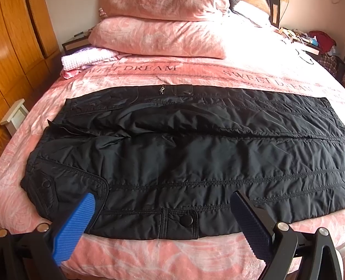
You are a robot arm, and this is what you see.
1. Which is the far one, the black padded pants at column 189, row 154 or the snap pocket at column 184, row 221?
The black padded pants
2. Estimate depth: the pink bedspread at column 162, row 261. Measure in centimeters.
Approximately 20.2cm
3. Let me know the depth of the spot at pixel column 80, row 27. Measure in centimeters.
Approximately 152.4cm
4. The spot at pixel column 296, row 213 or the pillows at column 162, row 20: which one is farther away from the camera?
The pillows at column 162, row 20
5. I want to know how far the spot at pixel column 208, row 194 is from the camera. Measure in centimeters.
Approximately 26.4cm
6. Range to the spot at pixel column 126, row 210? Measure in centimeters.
Approximately 25.0cm
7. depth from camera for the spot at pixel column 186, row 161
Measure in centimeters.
Approximately 30.6cm
